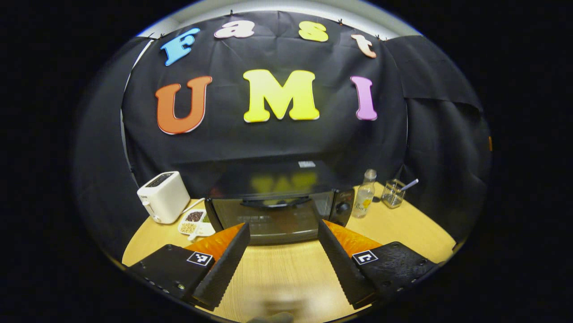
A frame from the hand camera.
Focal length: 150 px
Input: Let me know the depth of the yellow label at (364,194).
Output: 0.375m
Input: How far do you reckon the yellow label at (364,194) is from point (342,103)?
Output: 0.488m
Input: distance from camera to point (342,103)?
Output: 0.596m
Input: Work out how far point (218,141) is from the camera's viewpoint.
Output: 0.546m
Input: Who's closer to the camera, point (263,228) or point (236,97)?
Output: Point (263,228)
